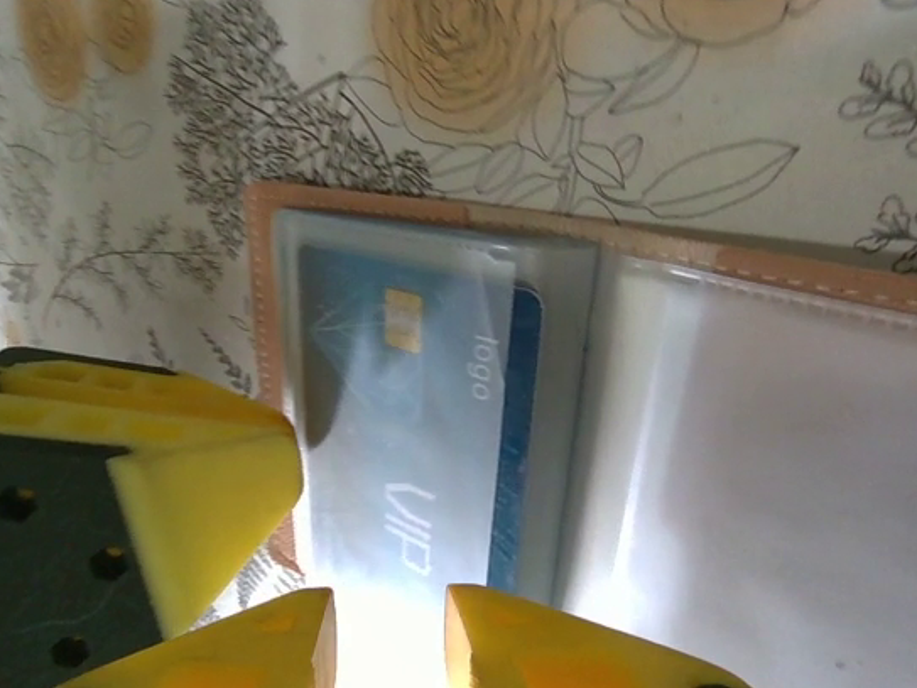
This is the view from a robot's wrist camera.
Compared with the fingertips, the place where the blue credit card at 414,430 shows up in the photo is higher.
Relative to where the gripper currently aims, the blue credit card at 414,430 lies 0.5 cm to the right and 0.8 cm up.
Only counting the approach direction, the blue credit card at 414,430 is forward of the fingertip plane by 3.9 cm.
